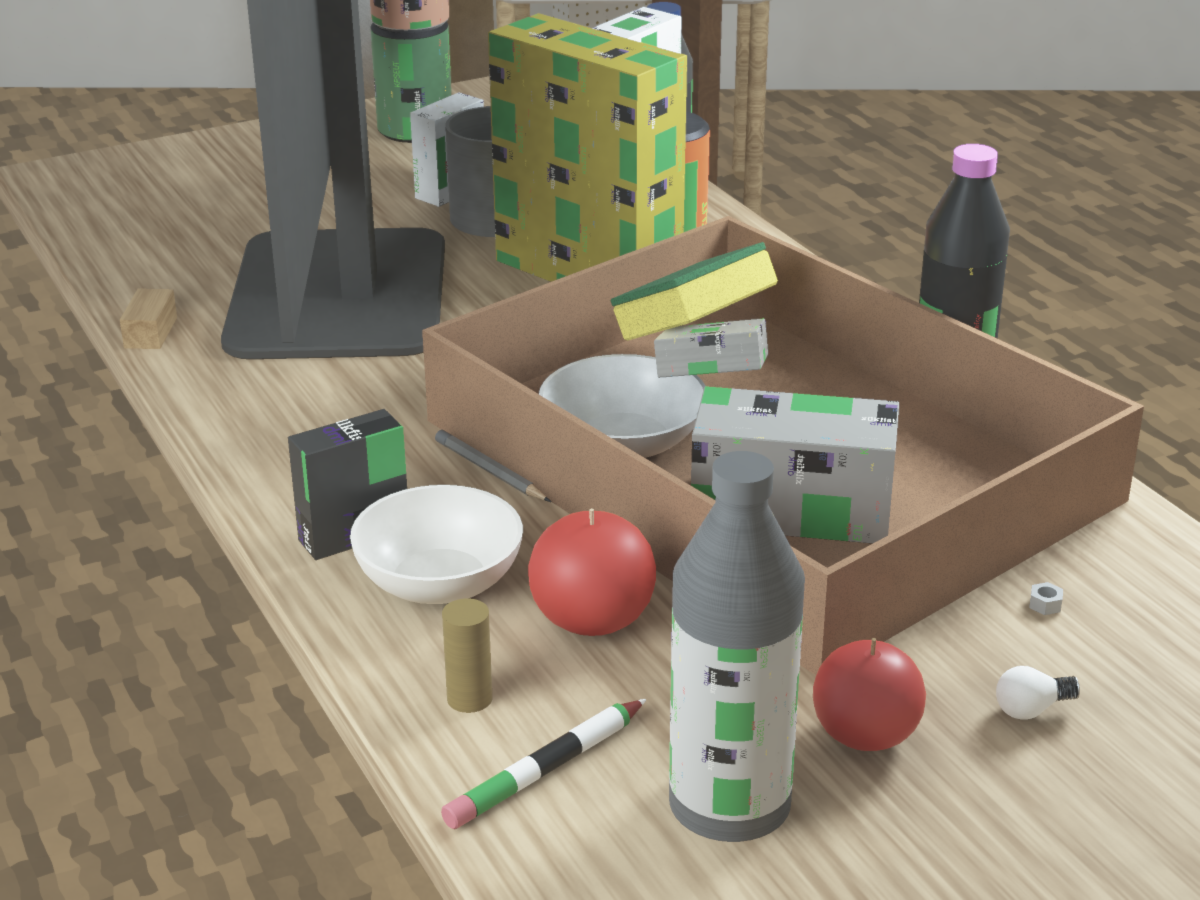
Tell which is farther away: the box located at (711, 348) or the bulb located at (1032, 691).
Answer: The box
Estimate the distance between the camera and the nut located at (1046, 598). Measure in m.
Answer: 1.20 meters
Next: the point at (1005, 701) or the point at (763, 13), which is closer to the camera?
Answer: The point at (1005, 701)
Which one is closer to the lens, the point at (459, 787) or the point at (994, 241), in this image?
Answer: The point at (459, 787)
